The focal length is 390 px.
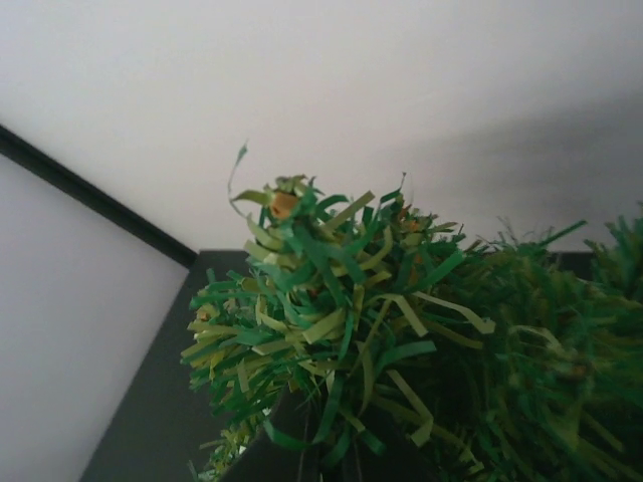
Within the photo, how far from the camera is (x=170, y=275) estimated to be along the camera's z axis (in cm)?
74.8

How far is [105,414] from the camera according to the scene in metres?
0.658

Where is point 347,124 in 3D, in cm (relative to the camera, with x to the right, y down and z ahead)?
(2.3, -9.0, 29.9)

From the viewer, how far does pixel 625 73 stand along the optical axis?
0.195 m

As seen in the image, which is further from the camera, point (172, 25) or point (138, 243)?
point (138, 243)

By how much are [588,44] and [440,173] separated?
0.439ft

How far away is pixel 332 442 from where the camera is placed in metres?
0.070

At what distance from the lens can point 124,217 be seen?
665 millimetres

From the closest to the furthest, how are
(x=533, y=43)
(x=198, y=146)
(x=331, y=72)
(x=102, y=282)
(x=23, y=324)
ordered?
(x=533, y=43), (x=331, y=72), (x=198, y=146), (x=23, y=324), (x=102, y=282)

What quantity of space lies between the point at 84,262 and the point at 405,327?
2.230 ft

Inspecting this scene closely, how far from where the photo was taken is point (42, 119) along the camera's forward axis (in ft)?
1.573

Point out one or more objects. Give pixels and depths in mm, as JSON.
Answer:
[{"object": "tree", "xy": [332, 302], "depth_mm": 84}]

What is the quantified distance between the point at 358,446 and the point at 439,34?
0.707 ft

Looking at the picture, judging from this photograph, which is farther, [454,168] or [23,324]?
[23,324]

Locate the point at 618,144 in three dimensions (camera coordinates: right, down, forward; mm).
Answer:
(179, -59, 232)

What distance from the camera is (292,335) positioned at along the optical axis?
8.5cm

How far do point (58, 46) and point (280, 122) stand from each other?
0.680 feet

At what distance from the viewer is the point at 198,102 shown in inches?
13.38
